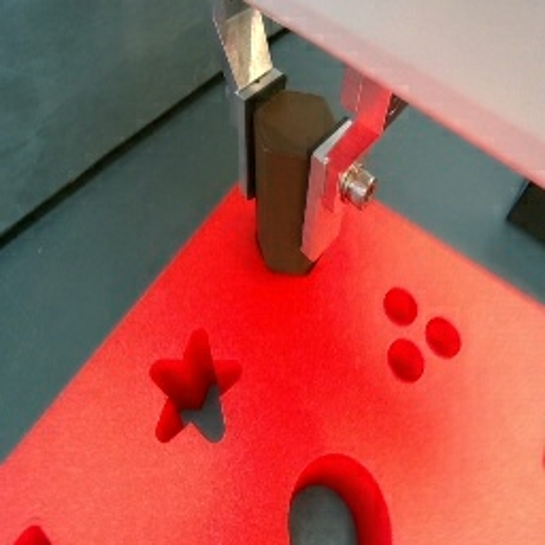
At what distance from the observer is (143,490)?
4.64 inches

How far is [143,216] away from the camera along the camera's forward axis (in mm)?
244

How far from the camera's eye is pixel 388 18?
68 mm

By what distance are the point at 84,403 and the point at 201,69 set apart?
250 millimetres

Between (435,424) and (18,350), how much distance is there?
0.225 meters

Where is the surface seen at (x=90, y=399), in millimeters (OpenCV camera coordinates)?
(-70, 37, 132)

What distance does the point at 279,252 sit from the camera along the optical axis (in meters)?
0.146

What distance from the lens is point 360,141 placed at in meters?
0.107

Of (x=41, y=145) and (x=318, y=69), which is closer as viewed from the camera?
(x=41, y=145)

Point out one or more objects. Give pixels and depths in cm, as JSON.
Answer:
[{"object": "peg", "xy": [284, 182], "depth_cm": 12.4}, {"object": "three-dot group", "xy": [407, 360], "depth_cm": 14.5}]

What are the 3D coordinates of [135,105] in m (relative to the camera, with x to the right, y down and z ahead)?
(-0.108, -0.105, 0.273)

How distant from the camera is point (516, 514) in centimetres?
11.6

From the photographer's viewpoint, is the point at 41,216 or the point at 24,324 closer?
the point at 24,324

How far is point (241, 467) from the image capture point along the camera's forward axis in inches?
4.72

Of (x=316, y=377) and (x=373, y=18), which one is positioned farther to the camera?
(x=316, y=377)

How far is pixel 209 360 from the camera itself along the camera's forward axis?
0.163 meters

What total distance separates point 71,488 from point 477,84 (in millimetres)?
151

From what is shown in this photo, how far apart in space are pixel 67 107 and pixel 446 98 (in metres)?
0.265
